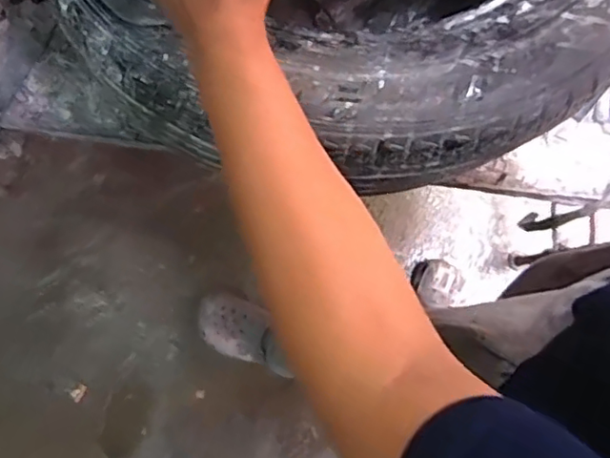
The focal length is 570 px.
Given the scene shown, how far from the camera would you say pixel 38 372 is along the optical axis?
48.81 inches

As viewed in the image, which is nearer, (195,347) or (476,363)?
(476,363)

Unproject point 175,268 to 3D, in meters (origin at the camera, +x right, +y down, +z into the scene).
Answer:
(-0.312, 0.093, 1.336)

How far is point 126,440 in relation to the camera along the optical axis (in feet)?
4.139

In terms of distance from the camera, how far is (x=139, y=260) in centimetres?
132.3

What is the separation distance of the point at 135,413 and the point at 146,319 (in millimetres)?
204

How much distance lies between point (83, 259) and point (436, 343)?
44.34 inches

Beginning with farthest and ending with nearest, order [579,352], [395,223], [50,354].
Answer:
[395,223] > [50,354] > [579,352]

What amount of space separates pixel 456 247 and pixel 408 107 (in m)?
1.014

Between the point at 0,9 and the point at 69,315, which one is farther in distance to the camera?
the point at 69,315

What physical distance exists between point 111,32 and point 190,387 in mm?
1013

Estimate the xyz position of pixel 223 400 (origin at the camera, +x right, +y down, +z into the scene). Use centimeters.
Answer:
(-19.3, 38.3, 132.4)

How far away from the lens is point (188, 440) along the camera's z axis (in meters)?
1.276

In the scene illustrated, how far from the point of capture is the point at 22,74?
25.60 inches

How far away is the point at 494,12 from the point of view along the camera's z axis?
51.7cm

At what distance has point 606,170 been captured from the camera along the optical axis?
736 millimetres

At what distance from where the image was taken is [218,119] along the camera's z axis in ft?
1.226

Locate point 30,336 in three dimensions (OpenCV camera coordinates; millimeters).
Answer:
(-636, 249, 1252)

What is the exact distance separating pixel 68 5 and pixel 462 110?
350 millimetres

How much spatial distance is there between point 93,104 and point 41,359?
81.9 cm

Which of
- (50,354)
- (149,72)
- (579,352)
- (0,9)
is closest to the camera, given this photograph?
(149,72)

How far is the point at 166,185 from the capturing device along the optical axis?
133.6cm
